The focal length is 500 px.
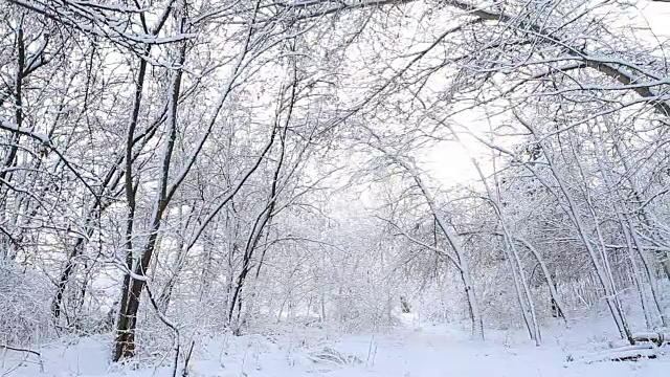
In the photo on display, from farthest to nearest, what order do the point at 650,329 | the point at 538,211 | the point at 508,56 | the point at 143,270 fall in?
the point at 538,211, the point at 650,329, the point at 143,270, the point at 508,56

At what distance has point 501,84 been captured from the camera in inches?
227

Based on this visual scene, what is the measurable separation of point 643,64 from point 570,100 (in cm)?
69

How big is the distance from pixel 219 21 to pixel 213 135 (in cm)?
440

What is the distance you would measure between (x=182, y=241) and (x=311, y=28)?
3.60 metres

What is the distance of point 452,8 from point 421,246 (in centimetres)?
885

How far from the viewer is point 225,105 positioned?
8.73 metres

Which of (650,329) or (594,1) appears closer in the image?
(594,1)

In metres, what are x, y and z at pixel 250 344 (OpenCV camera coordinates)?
(-1.27, 2.34, 7.50)

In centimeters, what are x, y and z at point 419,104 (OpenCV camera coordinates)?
(121, -121, 715)

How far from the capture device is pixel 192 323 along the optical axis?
523cm

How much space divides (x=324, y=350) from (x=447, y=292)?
16.8m

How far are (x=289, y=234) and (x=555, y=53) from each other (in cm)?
910

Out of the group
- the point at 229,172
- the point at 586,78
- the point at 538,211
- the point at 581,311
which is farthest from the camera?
the point at 581,311

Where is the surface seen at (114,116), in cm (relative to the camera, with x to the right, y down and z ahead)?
(-364, -118, 822)

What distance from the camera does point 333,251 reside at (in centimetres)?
1552

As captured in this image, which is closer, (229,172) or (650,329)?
(650,329)

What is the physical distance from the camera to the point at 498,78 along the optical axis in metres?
6.36

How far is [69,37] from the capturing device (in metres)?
3.05

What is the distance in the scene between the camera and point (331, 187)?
11547mm

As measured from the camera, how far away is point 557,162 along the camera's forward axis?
1123cm

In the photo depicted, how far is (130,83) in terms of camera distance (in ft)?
25.0

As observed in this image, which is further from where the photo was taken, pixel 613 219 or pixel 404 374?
pixel 613 219
